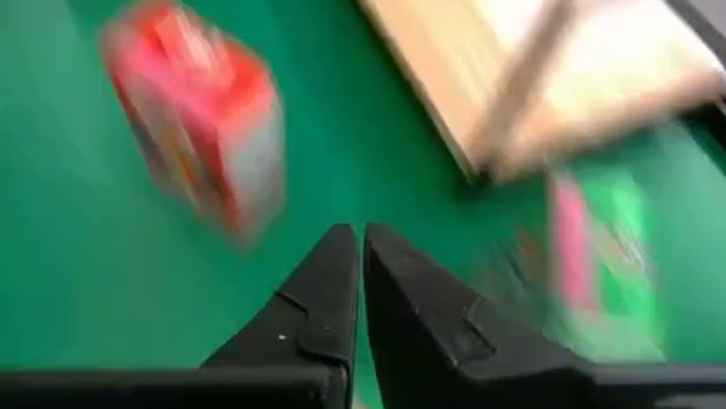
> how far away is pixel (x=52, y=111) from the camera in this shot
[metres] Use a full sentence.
The depth of pixel (x=52, y=111) is 0.360 metres.
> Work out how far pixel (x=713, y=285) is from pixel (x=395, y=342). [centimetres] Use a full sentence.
In the real scene, pixel (x=713, y=285) and pixel (x=395, y=342) are separated by 34.7 centimetres, point to point.
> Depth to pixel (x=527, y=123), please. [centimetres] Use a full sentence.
The camera sees pixel (x=527, y=123) at a depth of 34.6 centimetres.
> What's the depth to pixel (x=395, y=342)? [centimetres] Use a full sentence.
Seen from the camera, pixel (x=395, y=342) lies at a depth of 8.3 centimetres.
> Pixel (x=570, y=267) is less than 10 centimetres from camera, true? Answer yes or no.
No
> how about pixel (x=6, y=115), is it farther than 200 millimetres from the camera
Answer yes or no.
Yes
